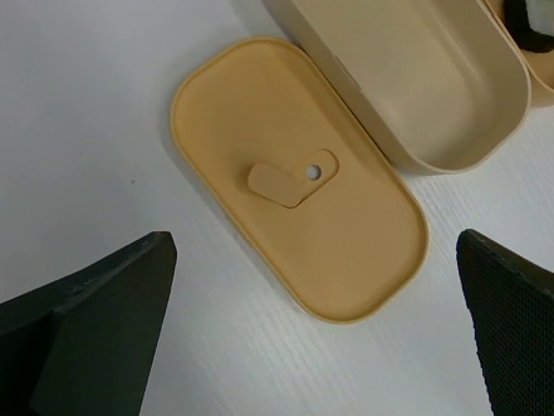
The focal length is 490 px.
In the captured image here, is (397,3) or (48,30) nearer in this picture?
(48,30)

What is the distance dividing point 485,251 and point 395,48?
23.4 centimetres

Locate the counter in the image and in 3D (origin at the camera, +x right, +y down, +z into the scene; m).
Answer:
[25,68], at (-0.145, -0.081, 0.288)

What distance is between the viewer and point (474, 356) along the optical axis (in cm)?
33.3

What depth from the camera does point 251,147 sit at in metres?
0.304

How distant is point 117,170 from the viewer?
0.295 meters

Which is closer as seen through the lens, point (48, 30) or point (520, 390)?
point (520, 390)

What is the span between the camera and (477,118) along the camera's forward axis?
0.329 meters

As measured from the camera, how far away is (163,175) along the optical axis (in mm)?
300

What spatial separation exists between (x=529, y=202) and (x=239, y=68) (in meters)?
0.225

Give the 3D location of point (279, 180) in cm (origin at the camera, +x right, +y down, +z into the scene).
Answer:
(0.2, -1.7, 29.8)

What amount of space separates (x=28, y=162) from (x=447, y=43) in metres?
0.278

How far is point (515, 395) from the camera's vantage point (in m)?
0.105

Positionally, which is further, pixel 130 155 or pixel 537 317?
pixel 130 155

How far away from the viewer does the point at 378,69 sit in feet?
1.054

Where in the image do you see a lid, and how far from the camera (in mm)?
(295, 180), 303 mm

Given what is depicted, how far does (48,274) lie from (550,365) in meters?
0.270

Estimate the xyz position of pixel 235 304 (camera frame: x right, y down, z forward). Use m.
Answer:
(-0.025, 0.059, 0.306)

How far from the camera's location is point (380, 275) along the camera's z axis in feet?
1.035
